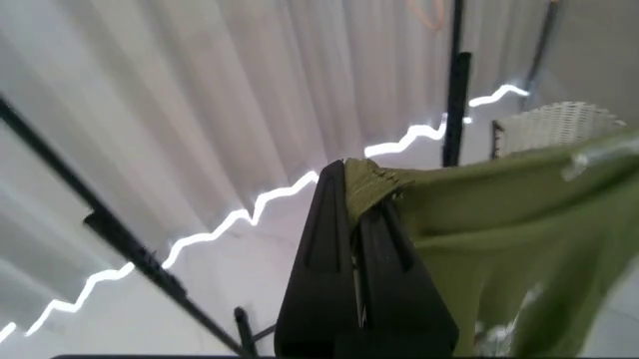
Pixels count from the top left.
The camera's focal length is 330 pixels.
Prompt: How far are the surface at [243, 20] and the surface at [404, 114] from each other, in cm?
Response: Around 84.2 cm.

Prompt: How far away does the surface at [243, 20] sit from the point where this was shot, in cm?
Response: Around 102.9 cm.

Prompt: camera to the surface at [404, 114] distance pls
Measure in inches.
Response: Around 60.1 in.

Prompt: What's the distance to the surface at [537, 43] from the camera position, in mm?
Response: Around 1573 mm.

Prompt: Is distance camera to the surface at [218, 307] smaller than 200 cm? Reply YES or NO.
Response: YES.

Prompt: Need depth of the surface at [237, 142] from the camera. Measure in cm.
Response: Around 126.3 cm.

